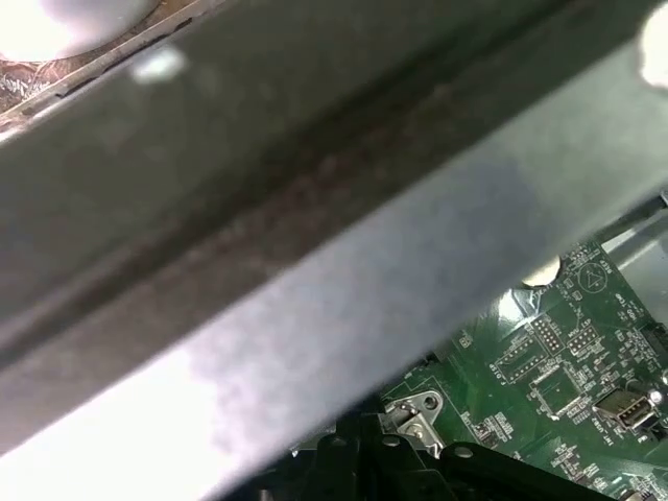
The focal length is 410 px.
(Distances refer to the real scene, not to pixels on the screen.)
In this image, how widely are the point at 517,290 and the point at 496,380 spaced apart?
3.8cm

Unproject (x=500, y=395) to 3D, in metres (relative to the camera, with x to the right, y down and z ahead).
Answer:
(0.068, 0.057, 0.167)

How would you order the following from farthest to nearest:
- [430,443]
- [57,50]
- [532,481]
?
1. [57,50]
2. [430,443]
3. [532,481]

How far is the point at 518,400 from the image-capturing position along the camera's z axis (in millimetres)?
167

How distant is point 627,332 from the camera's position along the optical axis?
170mm

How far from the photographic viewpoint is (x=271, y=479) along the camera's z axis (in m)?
0.102

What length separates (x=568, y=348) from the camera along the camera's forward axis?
0.169m

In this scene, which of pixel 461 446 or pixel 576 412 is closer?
pixel 461 446

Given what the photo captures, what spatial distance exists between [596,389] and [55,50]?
28.1 centimetres

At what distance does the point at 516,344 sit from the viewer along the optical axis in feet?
0.553

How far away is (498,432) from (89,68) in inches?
9.65

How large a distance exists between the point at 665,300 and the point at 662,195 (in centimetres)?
4.8

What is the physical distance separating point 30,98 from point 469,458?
9.25 inches

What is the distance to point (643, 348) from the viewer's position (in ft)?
0.556

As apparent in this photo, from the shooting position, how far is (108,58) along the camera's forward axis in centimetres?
19.5

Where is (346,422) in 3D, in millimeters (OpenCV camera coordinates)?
(4, 51, 125)

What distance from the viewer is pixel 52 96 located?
0.195m

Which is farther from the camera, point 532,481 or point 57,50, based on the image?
point 57,50

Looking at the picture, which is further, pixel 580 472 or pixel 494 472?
pixel 580 472

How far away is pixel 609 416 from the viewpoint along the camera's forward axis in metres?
0.162

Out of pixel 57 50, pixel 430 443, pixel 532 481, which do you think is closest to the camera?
pixel 532 481

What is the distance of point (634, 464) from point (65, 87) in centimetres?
30.0

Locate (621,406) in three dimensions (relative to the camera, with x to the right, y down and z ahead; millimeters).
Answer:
(111, 58, 157)
